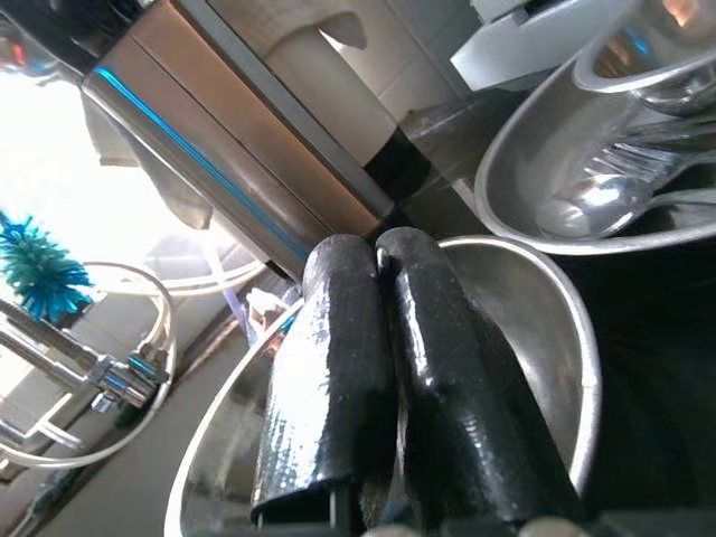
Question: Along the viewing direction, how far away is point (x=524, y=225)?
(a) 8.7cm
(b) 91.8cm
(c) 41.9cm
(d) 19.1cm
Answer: (d) 19.1cm

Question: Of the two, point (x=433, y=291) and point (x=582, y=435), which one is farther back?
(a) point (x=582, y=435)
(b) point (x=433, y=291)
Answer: (a) point (x=582, y=435)

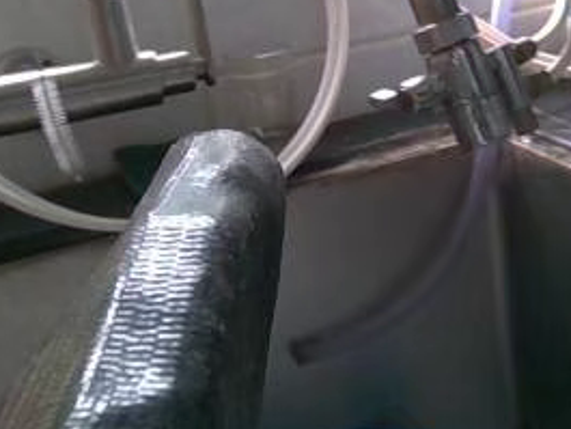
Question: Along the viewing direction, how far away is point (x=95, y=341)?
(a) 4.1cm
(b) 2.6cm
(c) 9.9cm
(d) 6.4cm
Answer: (d) 6.4cm

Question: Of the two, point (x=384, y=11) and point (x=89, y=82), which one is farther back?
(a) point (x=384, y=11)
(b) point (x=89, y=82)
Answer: (a) point (x=384, y=11)

